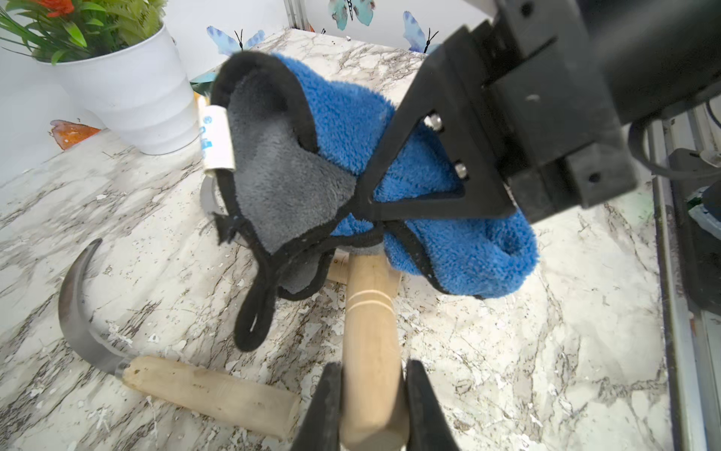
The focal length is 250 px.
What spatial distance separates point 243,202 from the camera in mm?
112

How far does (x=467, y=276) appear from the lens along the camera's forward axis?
0.384 ft

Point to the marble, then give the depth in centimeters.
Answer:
(488,371), 18.4 centimeters

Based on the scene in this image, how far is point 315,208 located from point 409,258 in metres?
0.055

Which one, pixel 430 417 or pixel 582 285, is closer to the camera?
pixel 430 417

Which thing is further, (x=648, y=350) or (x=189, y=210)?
(x=189, y=210)

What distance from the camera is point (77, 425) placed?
17.7cm

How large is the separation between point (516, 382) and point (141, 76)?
1.448 ft

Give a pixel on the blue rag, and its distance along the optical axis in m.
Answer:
(354, 126), 0.112 m

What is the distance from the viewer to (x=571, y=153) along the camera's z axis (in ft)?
0.222

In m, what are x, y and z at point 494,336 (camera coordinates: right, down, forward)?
(0.102, 0.078, 0.198)

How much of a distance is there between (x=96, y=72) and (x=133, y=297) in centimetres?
21.0

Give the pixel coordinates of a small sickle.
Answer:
(368, 324)

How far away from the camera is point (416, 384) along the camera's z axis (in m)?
0.074

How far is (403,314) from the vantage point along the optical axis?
20.9 centimetres

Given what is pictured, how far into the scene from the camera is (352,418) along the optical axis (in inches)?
2.80

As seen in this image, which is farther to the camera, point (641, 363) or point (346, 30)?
point (346, 30)

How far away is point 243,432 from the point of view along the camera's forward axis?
0.170m

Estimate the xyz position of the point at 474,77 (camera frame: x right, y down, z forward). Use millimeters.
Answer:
(36, -47, 83)

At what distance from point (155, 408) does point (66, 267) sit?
18.5 centimetres
